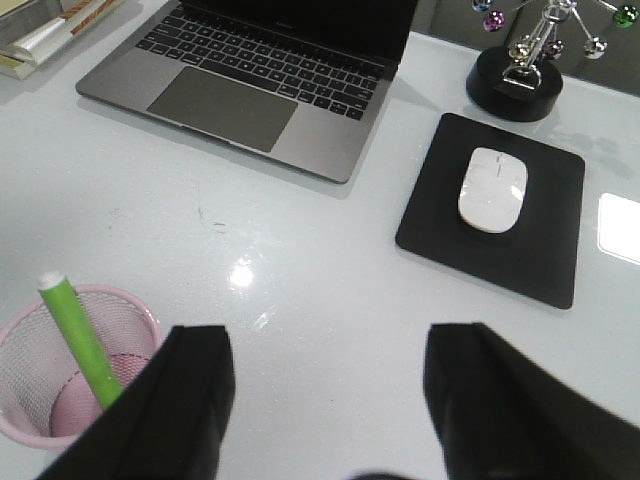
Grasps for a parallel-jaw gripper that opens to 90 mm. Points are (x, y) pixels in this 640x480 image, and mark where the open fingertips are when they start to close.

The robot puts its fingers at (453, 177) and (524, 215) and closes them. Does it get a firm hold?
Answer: Yes

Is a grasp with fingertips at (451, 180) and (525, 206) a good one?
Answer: Yes

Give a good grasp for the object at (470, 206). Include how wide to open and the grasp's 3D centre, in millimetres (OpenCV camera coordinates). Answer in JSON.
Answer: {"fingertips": [[449, 182], [526, 209]], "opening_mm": 78, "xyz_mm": [169, -32, 490]}

